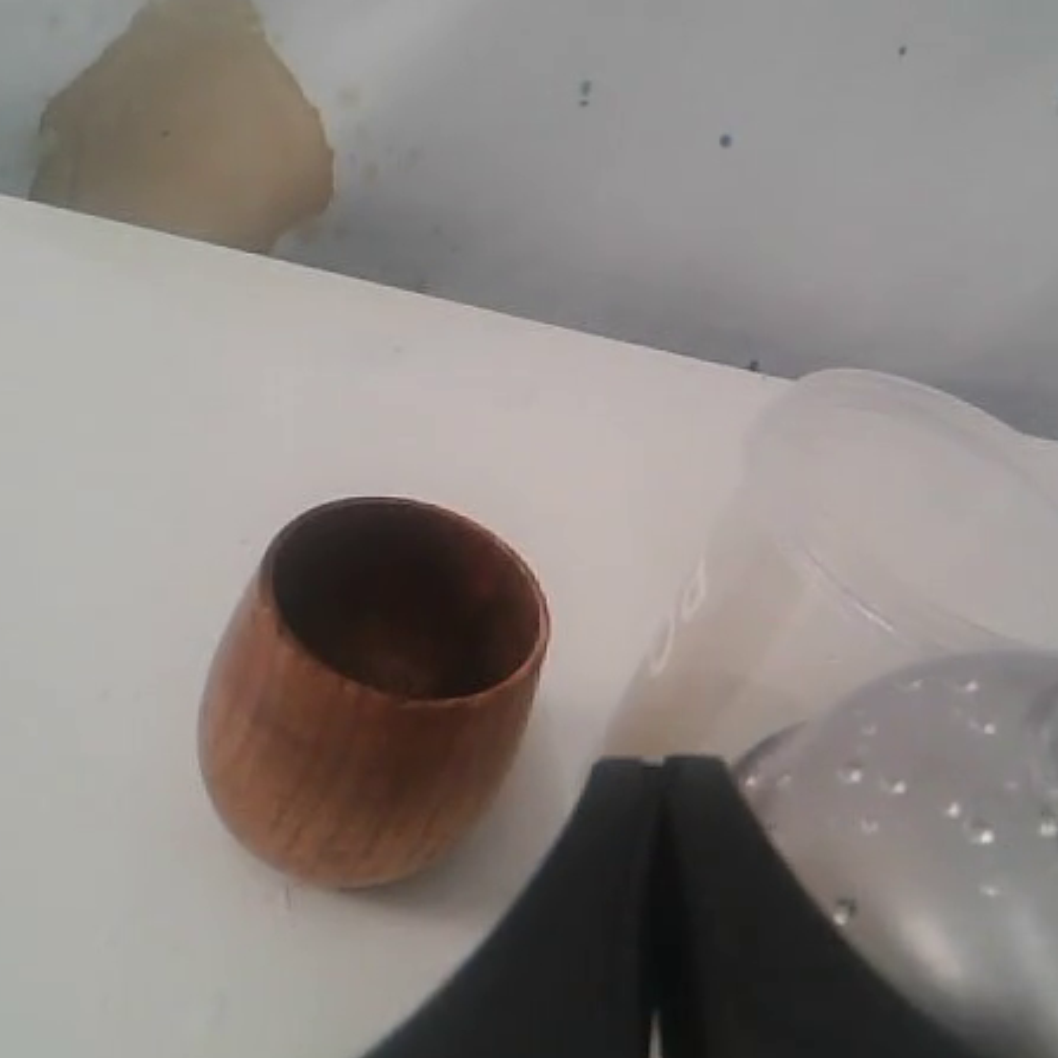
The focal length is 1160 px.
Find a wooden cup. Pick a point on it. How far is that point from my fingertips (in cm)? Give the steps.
Where the fingertips would meet: pixel (658, 825), depth ~ 12.0 cm
Wooden cup: pixel (398, 626), depth ~ 30.1 cm
Forward = object depth - fingertip depth = 30.1 - 12.0 = 18.1 cm
Right of the fingertips ~ -6.5 cm
Down from the fingertips ~ -0.3 cm
Distance = sqrt(forward**2 + right**2 + down**2) = sqrt(18.1**2 + (-6.5)**2 + (-0.3)**2) = 19.2 cm
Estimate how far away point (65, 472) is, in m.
0.356
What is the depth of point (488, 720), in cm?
25.5
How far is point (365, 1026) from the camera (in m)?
0.266
